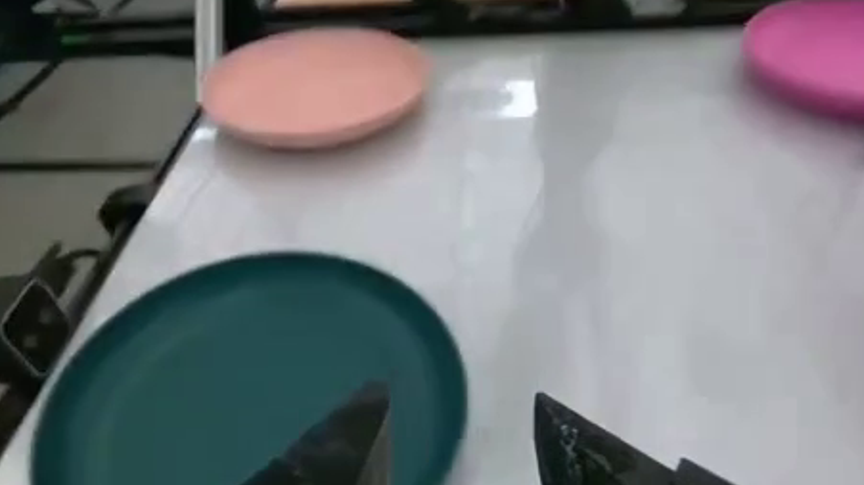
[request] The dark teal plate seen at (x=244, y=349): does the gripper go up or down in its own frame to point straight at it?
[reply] down
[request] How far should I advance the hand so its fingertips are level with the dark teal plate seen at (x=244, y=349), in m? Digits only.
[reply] 0.202
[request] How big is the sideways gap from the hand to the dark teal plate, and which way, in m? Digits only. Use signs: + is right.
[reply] -0.090
